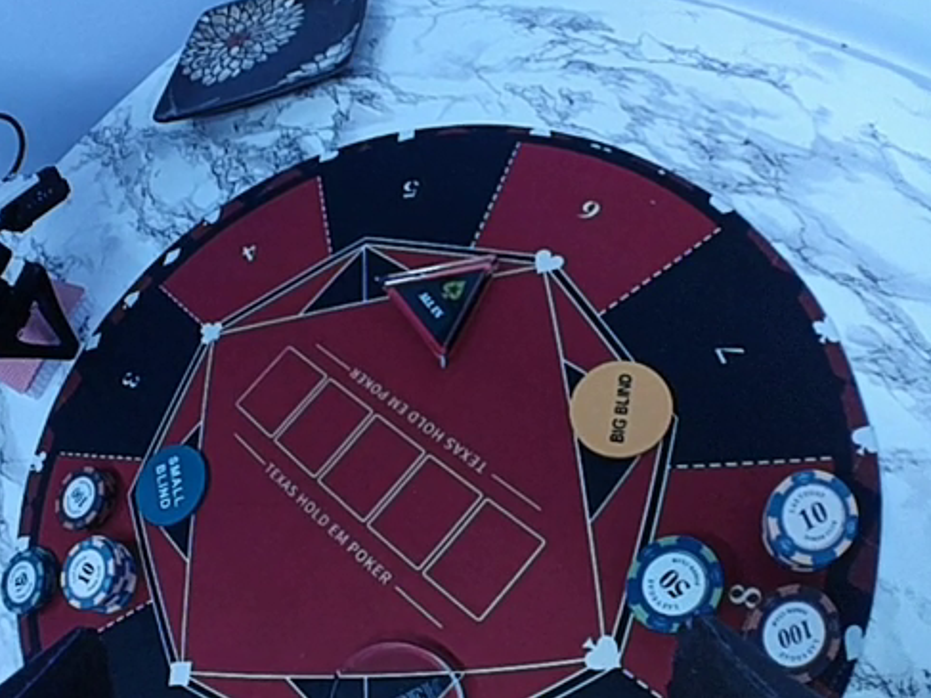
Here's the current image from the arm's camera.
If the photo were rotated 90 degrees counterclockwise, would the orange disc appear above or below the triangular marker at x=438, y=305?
above
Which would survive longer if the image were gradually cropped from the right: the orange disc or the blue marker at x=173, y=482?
the blue marker
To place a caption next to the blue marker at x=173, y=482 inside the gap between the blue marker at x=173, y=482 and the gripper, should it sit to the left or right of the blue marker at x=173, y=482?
right
